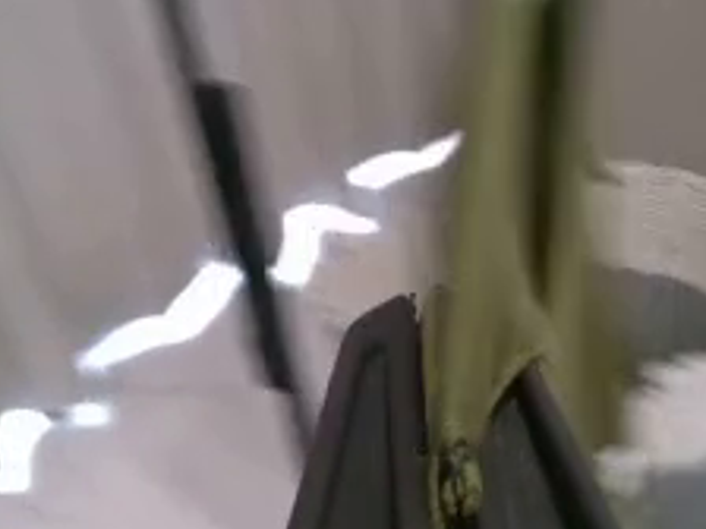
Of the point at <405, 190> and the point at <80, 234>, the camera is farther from the point at <405, 190>.
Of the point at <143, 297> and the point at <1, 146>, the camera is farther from the point at <143, 297>.
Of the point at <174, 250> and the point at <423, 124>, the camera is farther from the point at <423, 124>.
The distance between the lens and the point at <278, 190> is 1.8 metres.
